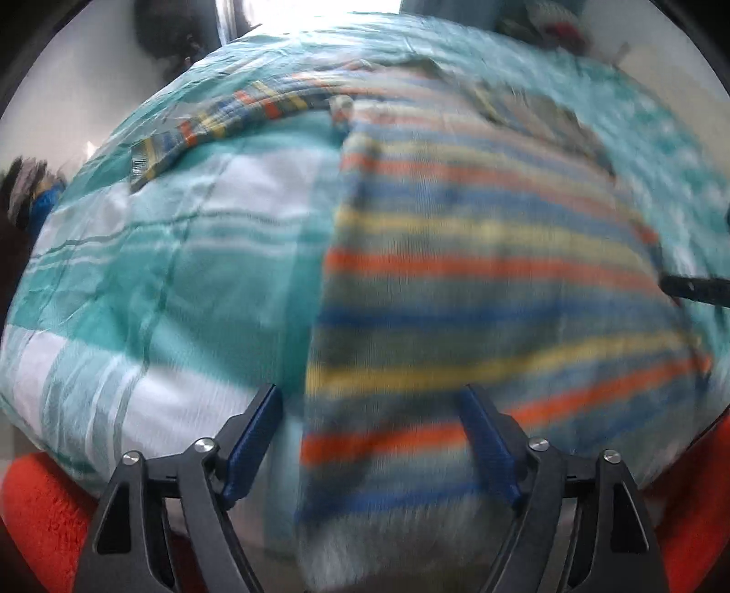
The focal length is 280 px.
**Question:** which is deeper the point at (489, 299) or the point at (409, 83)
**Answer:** point at (409, 83)

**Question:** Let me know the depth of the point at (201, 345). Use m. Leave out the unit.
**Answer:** 0.106

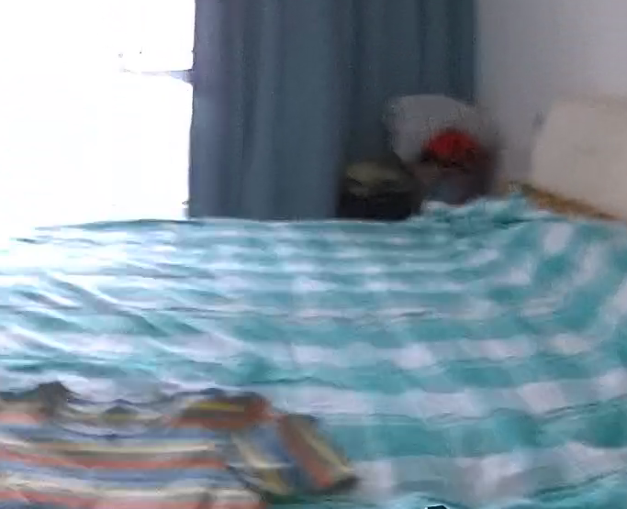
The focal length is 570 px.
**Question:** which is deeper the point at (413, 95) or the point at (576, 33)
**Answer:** point at (413, 95)

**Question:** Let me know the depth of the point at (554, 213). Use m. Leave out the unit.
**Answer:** 1.398

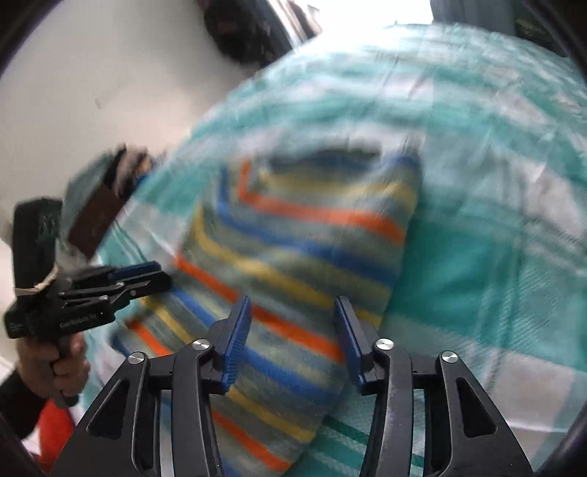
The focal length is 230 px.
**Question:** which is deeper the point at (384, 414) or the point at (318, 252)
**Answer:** point at (318, 252)

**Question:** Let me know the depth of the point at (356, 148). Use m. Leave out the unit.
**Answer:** 0.186

